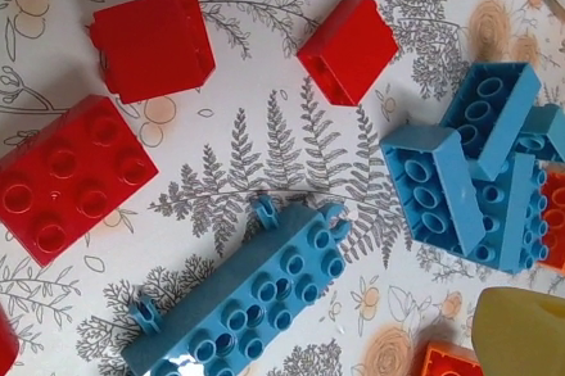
You're trying to reach the long blue brick near (425, 161). Move left or right?
Answer:
Right, that's it.
is the long blue lego near (191, 350) on the gripper's right side
Write 1 for yes and 0 for no.
Answer:
0
The long blue lego near (191, 350): how far in front of the fingers, along the direction the hand points in millimetres?
Answer:
58mm from the fingertips.
By how much should the gripper move forward to bring its tips level with the long blue brick near (425, 161) in millimetres?
Answer:
Around 138mm to go.
